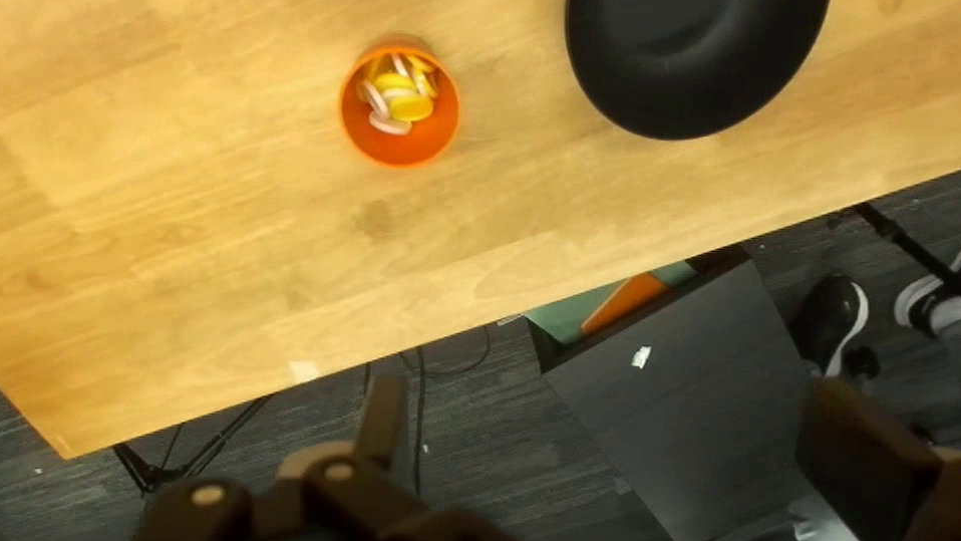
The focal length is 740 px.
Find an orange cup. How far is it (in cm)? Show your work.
Position in the image: (395, 151)
Endpoints: (361, 56), (435, 156)
Apparent span = √((435 − 361)² + (156 − 56)²) = 124 px
Actual span ≈ 8.5 cm
Depth = focal length × actual span ÷ apparent span = 740 × 8.5 ÷ 124 = 50.7 cm
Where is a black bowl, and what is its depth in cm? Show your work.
Position in the image: (694, 20)
Endpoints: (567, 44), (813, 44)
Apparent span = 813 − 567 = 246 px
Actual span ≈ 16.3 cm
Depth = focal length × actual span ÷ apparent span = 740 × 16.3 ÷ 246 = 49.0 cm
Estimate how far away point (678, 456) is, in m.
1.172
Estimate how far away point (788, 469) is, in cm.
120.2
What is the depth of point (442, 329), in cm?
66.2
